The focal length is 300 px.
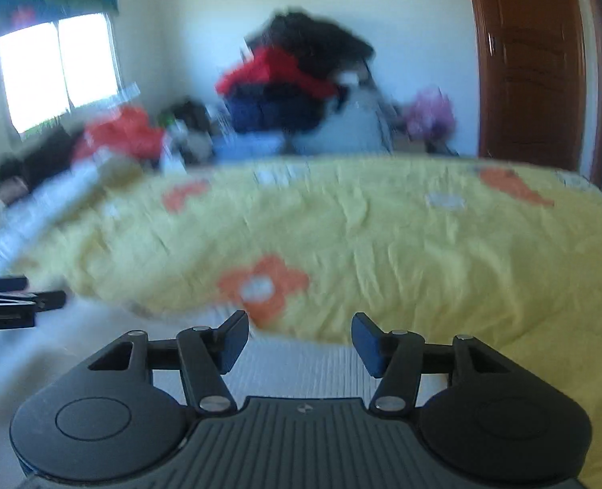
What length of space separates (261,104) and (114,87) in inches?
59.35

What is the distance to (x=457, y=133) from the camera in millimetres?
1770

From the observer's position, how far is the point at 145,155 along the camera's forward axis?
0.784 m

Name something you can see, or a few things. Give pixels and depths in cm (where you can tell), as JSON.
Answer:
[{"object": "purple bag", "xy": [428, 111], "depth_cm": 154.7}, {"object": "window", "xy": [55, 71]}]

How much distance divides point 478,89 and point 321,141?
1.191 meters

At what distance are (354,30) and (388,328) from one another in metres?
2.116

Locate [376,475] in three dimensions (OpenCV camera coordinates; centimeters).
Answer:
(1.2, 3.7, 3.5)

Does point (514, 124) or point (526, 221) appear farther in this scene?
point (514, 124)

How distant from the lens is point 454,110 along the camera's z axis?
1695mm

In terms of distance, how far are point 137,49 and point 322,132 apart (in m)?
1.939

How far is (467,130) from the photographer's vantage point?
1729 millimetres

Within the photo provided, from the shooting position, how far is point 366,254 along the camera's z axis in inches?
12.00

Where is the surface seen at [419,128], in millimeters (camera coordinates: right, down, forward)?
(716, -704, 1607)

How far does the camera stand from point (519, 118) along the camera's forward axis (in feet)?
4.879

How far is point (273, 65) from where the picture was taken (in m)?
1.332

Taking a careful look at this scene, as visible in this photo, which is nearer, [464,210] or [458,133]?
[464,210]

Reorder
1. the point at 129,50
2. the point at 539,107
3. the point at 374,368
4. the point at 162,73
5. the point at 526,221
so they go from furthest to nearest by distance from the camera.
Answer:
the point at 162,73 > the point at 129,50 > the point at 539,107 > the point at 526,221 > the point at 374,368

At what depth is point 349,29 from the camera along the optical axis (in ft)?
5.404
